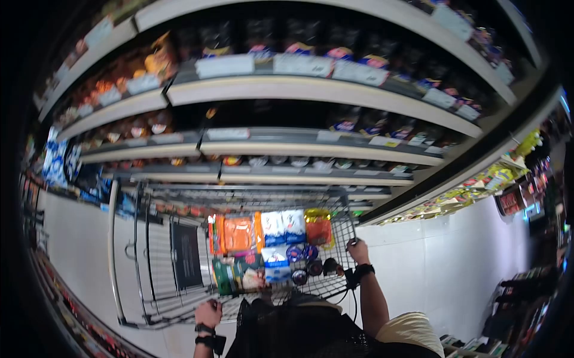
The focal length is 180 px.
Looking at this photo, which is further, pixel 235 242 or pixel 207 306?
pixel 235 242

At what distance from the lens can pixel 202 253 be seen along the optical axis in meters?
0.675

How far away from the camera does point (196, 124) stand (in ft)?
1.496

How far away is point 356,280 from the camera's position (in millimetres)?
480

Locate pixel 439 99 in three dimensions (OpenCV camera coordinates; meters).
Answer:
(0.310, -0.185, 0.285)

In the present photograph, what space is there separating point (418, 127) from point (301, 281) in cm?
67.4

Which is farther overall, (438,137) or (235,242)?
(235,242)

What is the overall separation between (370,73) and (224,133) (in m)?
0.356

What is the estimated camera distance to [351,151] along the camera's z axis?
0.482 metres

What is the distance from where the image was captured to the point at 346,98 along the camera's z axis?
0.937ft

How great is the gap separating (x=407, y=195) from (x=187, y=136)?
97.8 centimetres

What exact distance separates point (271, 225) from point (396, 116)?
67.3 centimetres

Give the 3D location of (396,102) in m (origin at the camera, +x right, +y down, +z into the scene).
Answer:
(0.191, -0.157, 0.296)

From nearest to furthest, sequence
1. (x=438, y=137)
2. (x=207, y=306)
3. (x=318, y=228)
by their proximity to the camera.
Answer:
(x=207, y=306) < (x=438, y=137) < (x=318, y=228)

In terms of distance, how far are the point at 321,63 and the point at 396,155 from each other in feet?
1.315

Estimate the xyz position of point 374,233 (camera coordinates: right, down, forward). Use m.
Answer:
(0.587, 0.394, 1.311)

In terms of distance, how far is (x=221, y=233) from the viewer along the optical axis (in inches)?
31.22

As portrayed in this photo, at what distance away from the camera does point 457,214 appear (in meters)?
1.415

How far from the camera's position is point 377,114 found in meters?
0.400

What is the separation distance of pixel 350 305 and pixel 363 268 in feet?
0.412

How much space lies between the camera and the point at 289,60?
246 mm

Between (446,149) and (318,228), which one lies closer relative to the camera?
(446,149)

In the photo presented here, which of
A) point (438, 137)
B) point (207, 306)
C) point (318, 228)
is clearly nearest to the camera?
point (207, 306)
